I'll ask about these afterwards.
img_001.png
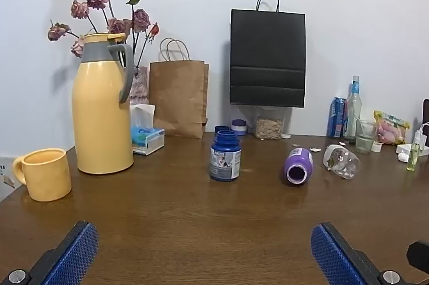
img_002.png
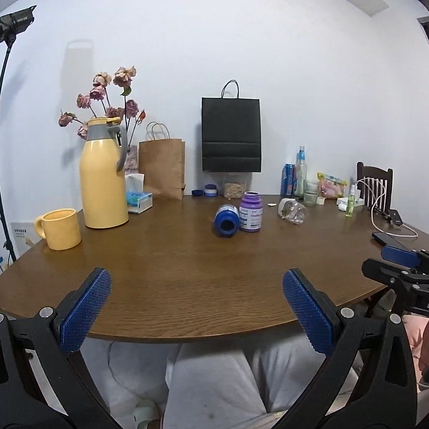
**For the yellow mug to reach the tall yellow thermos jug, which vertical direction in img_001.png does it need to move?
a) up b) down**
a

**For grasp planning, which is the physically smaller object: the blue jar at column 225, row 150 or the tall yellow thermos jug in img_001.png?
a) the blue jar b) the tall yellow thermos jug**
a

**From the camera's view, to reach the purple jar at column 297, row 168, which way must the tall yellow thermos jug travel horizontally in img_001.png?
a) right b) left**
a

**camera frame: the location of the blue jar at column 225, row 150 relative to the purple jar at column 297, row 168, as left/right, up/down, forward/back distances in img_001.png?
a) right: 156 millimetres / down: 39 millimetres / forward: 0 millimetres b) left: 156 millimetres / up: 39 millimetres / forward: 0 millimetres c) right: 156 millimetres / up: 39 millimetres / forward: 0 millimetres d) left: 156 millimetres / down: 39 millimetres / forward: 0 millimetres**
b

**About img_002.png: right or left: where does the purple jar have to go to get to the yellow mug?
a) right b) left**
b

